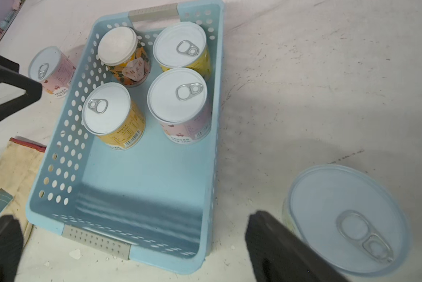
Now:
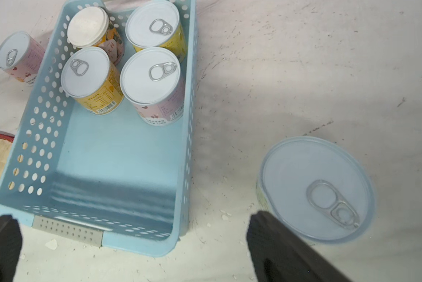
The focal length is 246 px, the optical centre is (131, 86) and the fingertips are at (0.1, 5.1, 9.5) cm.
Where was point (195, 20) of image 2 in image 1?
[222, 43]
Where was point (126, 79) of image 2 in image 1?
[153, 97]
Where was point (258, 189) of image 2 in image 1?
[285, 214]
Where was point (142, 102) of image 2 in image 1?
[169, 120]
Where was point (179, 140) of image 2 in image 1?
[205, 160]
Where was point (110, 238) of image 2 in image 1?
[137, 252]
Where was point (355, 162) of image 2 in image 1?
[388, 194]
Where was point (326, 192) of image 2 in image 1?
[357, 223]
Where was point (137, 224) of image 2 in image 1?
[161, 240]
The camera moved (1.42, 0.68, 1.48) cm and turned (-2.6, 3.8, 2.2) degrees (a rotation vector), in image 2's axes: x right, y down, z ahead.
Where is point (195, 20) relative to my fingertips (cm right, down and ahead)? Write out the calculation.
Same point in image 1: (222, 43)
Lens distortion: small, but non-square pixels can throw off triangulation
Estimated depth ≈ 28.2 cm
Right of the camera ≈ 7.4 cm
Down from the camera ≈ -7.0 cm
From the fingertips = (right, down, depth) − fingertips = (7.4, -7.0, 28.2) − (0.1, 5.1, 9.5) = (7.3, -12.1, 18.7) cm
Between the fingers? no
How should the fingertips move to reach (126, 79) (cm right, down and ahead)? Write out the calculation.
Same point in image 1: (153, 97)
Lens distortion: small
With the camera's turn undone = (153, 97) rotated by (2.6, -3.8, -2.2) degrees = (137, 85)
Shift in x = 137 − 126 = 11 px
Pixels from centre = 137 − 131 = 6 px
Depth = (focal length × move right − pixels from centre × move ahead) ÷ shift = (246 × 1.42 − 6 × 1.48) ÷ 11 = (349.32 − 8.88) ÷ 11 = 340.44 ÷ 11 = 30.9 cm
Right of the camera = (x − centre x) × depth ÷ focal length = (126 − 131) × 30.9 ÷ 246 = -0.6 cm
Down from the camera = (y − centre y) × depth ÷ focal length = (79 − 86) × 30.9 ÷ 246 = -0.9 cm
From the fingertips = (right, down, depth) − fingertips = (-0.6, -0.9, 30.9) − (0.1, 5.1, 9.5) = (-0.7, -6.0, 21.4) cm
Between the fingers? no
